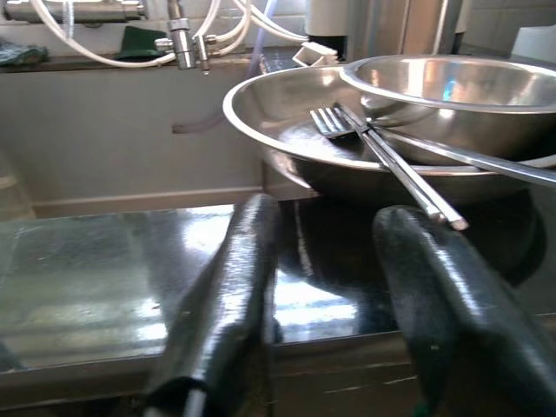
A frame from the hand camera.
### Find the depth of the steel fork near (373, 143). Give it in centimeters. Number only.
15.5

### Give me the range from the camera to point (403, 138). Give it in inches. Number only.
6.6

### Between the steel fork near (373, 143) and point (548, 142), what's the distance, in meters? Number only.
0.081

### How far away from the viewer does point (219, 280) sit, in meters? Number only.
0.064

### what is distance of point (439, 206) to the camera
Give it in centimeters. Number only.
9.4

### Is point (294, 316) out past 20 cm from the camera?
no

